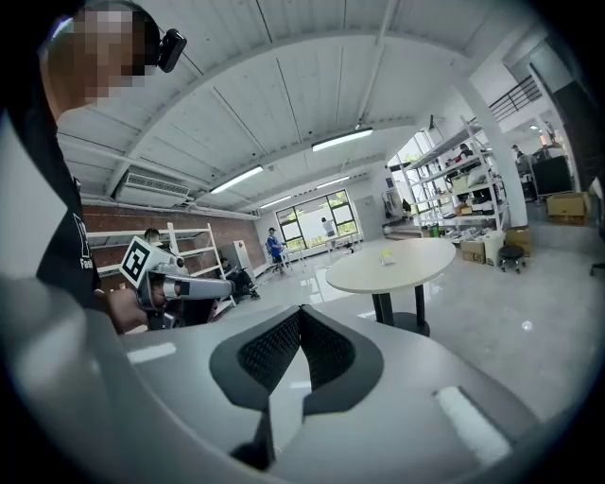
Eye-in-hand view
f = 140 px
Farther one, pixel [365, 267] or pixel [384, 233]?
pixel [384, 233]
Estimate the camera's range to pixel [398, 125]. Measure in feet.
7.7
Which is further into the scene, pixel [251, 207] or pixel [322, 151]?
pixel [251, 207]
Estimate the distance from the camera to pixel [265, 159]. Measure in feet.
9.1
